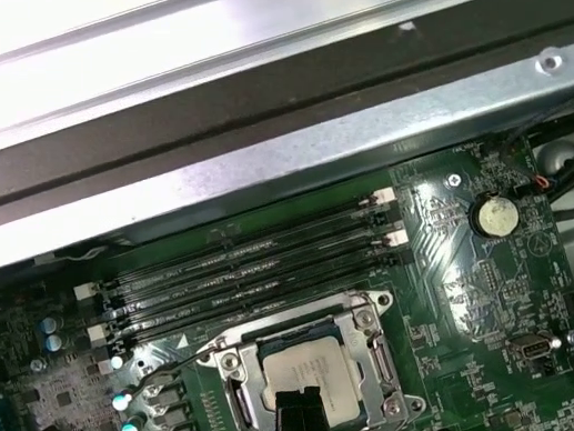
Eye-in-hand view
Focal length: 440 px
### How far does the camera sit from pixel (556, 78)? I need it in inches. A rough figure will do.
3

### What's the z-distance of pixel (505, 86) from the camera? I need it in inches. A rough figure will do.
3

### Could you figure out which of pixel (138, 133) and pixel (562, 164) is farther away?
pixel (562, 164)

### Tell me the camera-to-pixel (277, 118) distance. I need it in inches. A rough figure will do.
3

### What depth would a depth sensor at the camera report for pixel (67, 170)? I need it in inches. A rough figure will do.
3

